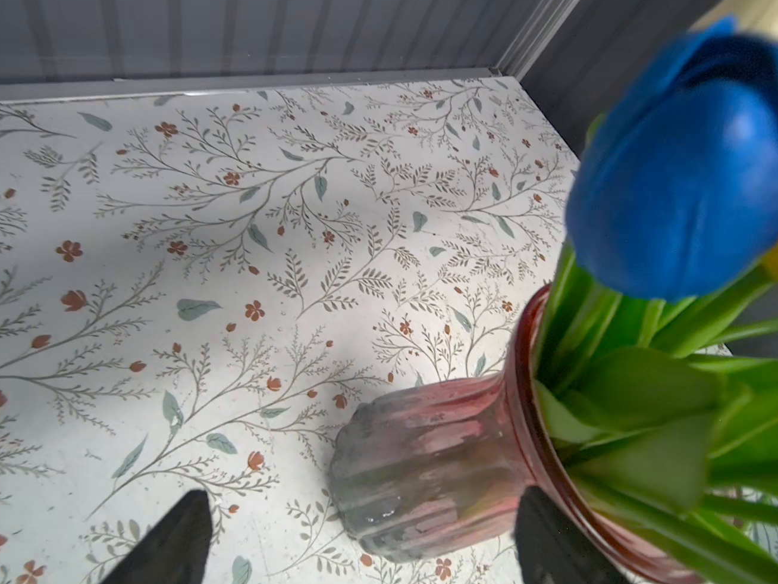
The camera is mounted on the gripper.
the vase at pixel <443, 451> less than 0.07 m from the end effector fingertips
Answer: nope
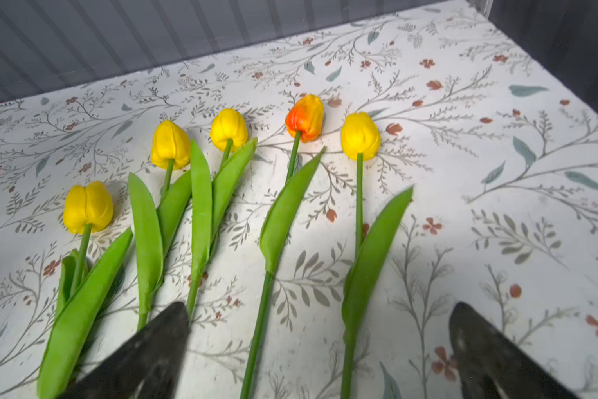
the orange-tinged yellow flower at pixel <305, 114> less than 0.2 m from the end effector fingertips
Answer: yep
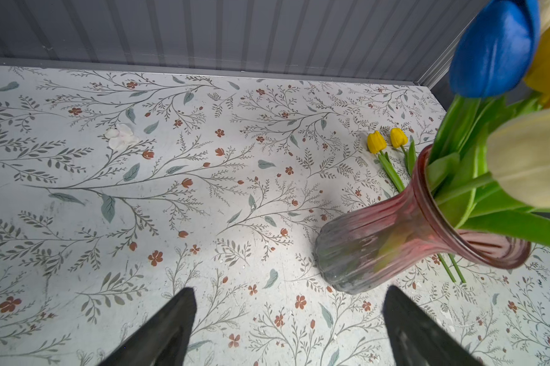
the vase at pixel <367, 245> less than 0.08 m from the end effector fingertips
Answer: nope
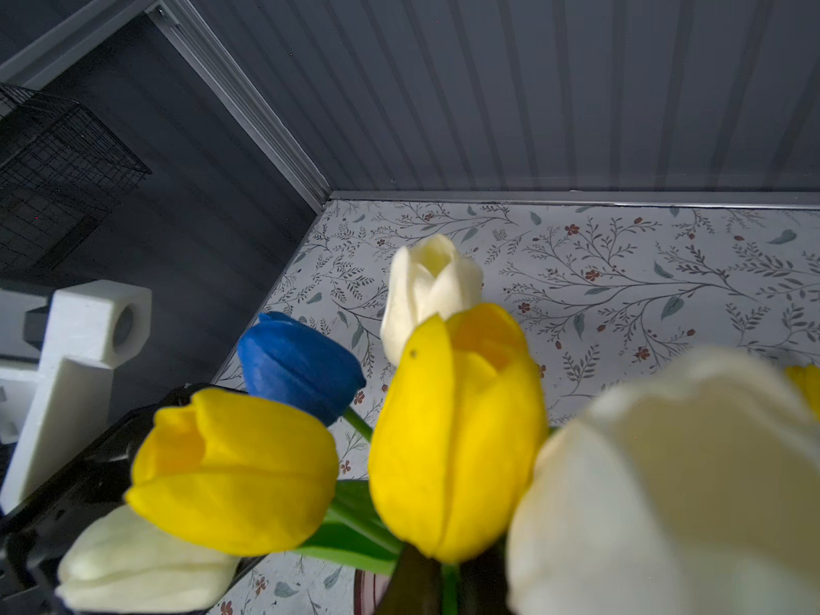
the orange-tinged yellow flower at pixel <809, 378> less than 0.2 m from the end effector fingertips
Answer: nope
